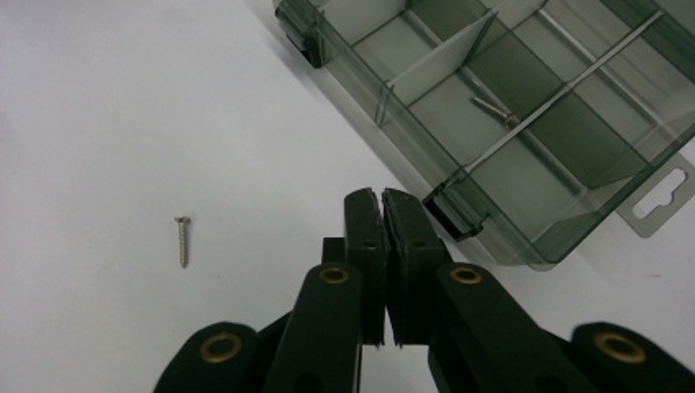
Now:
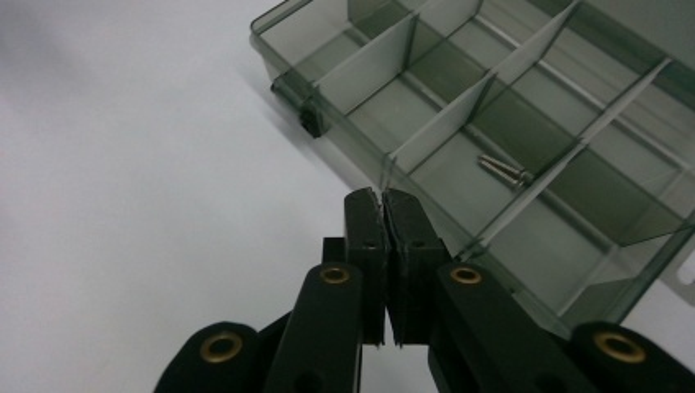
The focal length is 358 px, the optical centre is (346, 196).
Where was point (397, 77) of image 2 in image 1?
[400, 15]
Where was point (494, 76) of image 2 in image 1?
[494, 15]
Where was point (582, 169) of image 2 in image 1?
[565, 113]
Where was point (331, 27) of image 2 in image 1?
out of view
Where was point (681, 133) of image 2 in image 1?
[660, 90]
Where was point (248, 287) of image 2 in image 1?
[246, 205]
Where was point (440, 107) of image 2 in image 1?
[436, 44]
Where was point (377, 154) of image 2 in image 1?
[376, 83]
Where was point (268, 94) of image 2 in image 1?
[271, 18]
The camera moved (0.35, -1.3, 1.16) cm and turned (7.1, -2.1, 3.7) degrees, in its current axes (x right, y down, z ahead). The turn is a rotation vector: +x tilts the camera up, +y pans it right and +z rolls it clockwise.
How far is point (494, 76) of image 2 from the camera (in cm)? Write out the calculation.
Same point in image 1: (494, 15)
Lens distortion: small
Without the rotation = (494, 15) rotated by (-7.1, 2.1, -3.7) degrees = (491, 56)
Shift in y = 56 - 76 = -20 px
Pixels from centre = 56 - 196 = -140 px
Depth = (focal length * move down - pixels from centre * move ahead) / shift = (358 * (-1.3) - (-140) * 1.16) / (-20) = (-465.4 - (-162.4)) / (-20) = -303 / (-20) = 15.2 cm
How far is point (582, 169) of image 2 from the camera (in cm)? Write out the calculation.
Same point in image 1: (565, 113)
Lens distortion: small
Without the rotation = (565, 113) rotated by (-7.1, 2.1, -3.7) degrees = (574, 143)
Shift in y = 143 - 169 = -26 px
Pixels from centre = 143 - 196 = -53 px
Depth = (focal length * move down - pixels from centre * move ahead) / shift = (358 * (-1.3) - (-53) * 1.16) / (-26) = (-465.4 - (-61.48)) / (-26) = -403.92 / (-26) = 15.5 cm
